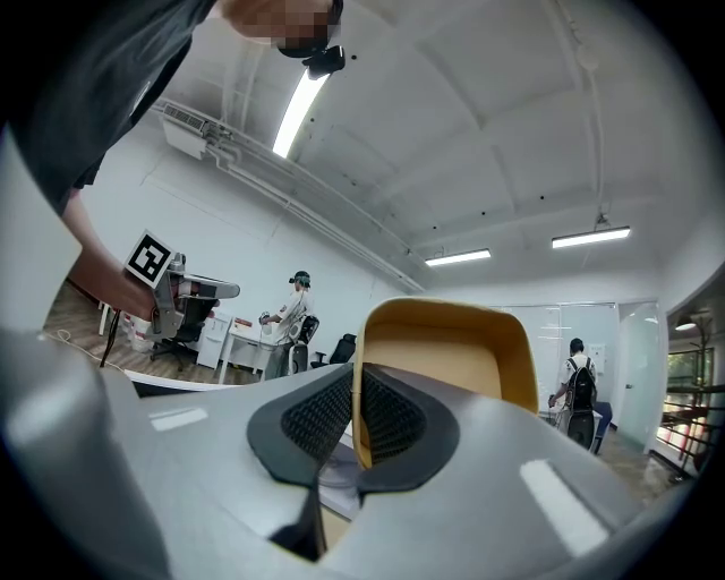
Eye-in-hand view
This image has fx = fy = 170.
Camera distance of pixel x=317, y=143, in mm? Close to 2136 mm.
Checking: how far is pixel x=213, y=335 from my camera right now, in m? Maybe 2.003 m.
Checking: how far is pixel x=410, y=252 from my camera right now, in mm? It's 3329 mm away.
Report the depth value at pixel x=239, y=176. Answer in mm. Maybe 2069 mm.
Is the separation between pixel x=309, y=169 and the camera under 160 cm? No.
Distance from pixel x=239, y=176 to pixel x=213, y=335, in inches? Straight line: 97.3 in.
